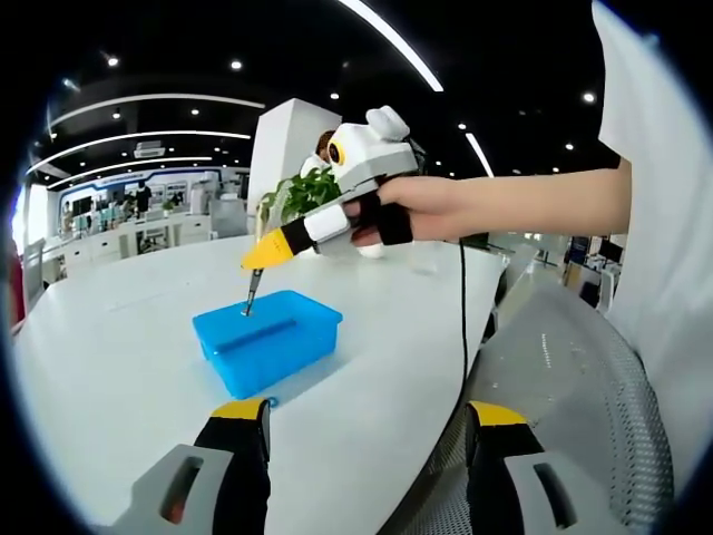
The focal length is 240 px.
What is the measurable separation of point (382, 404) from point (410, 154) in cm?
25.6

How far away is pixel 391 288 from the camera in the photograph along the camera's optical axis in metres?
0.583

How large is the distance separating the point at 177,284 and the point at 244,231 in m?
2.407

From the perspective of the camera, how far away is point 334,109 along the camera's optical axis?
8.910 feet

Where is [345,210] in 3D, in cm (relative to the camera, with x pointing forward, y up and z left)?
(18.7, 6.6, 2.0)

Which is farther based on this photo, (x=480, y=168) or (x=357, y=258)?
(x=480, y=168)

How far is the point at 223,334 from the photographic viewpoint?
271mm

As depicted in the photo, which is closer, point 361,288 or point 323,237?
point 323,237

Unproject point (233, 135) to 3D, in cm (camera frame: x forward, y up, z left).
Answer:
(322.1, 296.9, 263.9)

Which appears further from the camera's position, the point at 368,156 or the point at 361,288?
the point at 361,288

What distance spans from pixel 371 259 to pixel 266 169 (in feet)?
9.336

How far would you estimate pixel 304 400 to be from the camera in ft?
0.727

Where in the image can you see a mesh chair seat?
[579,424]

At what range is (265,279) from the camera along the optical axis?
1.778ft

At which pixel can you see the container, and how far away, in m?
(269,336), 0.316 m

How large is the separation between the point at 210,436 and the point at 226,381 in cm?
15.9

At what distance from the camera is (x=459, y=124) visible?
2653 mm

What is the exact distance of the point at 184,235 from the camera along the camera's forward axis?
2065 mm

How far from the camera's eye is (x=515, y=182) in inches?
6.71
